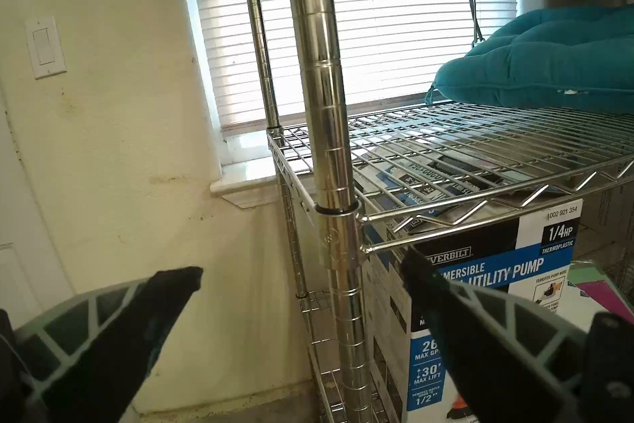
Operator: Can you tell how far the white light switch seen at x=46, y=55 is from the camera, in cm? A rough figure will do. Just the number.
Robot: 57
